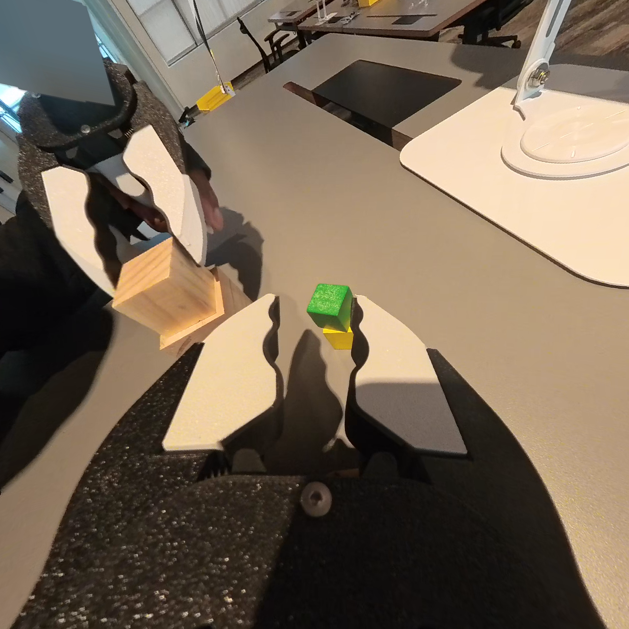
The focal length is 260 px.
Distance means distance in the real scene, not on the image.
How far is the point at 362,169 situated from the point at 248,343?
263 millimetres

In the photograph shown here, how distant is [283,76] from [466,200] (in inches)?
23.07

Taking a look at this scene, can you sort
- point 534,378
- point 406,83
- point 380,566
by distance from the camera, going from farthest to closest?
point 406,83 > point 534,378 > point 380,566

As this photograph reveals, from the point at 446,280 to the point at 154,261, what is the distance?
18.5cm

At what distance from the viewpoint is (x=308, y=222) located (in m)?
0.27

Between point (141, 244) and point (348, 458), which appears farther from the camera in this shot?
point (141, 244)

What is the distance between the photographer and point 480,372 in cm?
14.3

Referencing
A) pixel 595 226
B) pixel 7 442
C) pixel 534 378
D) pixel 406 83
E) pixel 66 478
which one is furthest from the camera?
pixel 406 83

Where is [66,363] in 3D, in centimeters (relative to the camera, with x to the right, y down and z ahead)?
(-28.0, 5.5, 29.8)

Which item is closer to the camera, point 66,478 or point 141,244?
point 66,478

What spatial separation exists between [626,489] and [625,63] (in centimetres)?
32.9

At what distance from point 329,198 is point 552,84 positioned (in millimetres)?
216

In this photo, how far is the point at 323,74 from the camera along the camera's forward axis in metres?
0.48

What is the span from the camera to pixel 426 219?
21.3 centimetres

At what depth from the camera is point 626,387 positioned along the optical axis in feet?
0.39

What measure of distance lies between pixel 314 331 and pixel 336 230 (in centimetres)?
10.6

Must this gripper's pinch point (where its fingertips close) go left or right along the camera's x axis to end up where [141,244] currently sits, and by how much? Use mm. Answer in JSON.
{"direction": "left", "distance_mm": 244}

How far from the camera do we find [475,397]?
0.239ft

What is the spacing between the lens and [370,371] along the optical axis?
0.08 metres

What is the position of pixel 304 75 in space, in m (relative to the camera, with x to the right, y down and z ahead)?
(-0.020, -0.471, 0.520)

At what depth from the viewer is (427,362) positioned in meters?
0.08

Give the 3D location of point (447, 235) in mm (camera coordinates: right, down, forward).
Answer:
(100, -59, 197)

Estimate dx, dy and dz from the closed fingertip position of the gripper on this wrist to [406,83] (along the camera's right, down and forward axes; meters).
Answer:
(0.121, -0.292, 0.202)

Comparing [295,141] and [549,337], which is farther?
[295,141]

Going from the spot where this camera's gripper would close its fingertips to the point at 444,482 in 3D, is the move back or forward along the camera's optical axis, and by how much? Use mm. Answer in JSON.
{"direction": "back", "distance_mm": 88}

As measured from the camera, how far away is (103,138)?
16.8 centimetres

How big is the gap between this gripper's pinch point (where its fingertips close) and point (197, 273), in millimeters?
82
